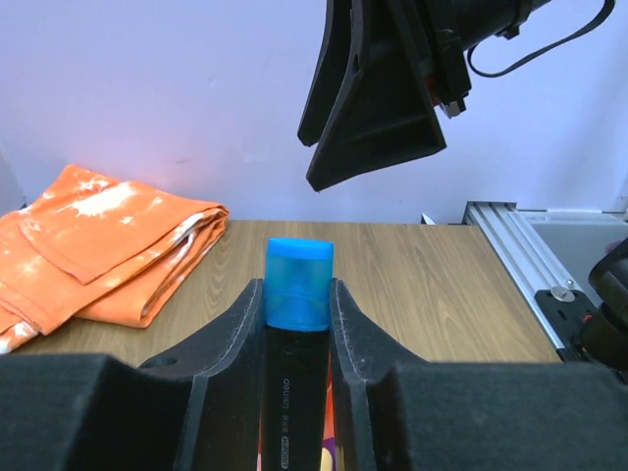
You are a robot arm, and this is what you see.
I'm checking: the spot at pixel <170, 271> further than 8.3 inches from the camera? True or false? True.
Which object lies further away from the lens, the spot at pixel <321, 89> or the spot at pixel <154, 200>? The spot at pixel <154, 200>.
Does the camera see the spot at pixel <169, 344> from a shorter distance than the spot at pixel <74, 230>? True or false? True.
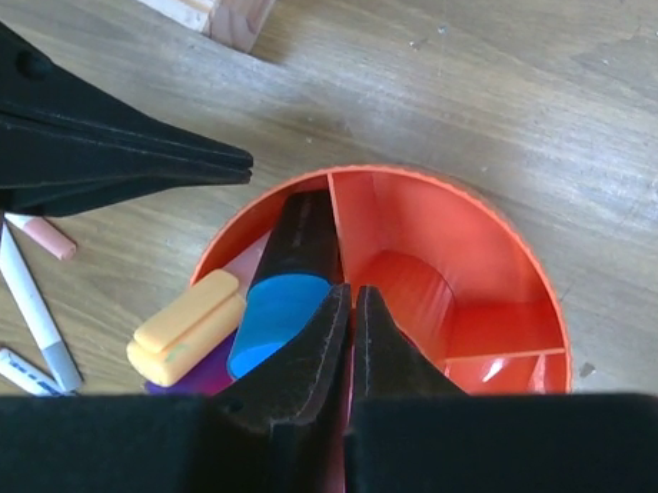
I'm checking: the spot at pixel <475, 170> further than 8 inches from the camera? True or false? True.
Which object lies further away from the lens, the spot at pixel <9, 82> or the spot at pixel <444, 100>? The spot at pixel <444, 100>.
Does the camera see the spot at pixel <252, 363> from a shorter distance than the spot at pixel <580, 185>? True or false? True.
